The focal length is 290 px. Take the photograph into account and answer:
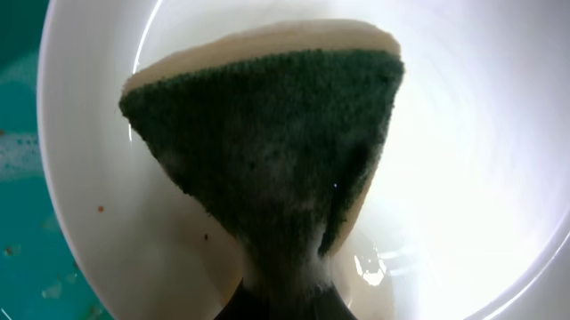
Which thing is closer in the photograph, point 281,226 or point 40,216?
point 281,226

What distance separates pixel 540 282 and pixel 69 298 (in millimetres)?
172

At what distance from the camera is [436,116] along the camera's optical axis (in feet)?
0.325

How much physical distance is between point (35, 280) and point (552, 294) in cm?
18.5

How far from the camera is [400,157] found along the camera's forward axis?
0.331ft

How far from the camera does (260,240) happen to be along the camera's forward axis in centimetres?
6.8

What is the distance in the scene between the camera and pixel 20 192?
9.7cm

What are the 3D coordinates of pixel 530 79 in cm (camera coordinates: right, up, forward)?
(8.3, 2.8, 9.7)

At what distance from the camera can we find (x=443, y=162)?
101 mm

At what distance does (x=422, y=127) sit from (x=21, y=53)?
134 mm

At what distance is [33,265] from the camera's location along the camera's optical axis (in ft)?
0.329

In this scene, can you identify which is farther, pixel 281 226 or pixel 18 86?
pixel 18 86

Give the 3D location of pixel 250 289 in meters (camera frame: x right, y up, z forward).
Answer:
(-0.008, -0.029, 0.065)

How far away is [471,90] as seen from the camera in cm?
9.8

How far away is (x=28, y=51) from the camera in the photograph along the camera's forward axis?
91mm

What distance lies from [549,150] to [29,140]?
17.7cm

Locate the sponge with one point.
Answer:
(268, 151)
